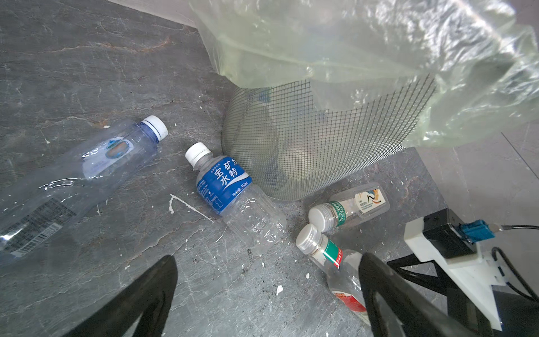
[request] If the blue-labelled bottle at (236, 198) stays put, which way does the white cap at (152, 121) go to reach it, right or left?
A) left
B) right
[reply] B
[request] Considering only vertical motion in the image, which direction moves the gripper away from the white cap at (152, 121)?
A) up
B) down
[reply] B
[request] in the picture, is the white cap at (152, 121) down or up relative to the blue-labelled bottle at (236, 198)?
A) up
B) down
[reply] A
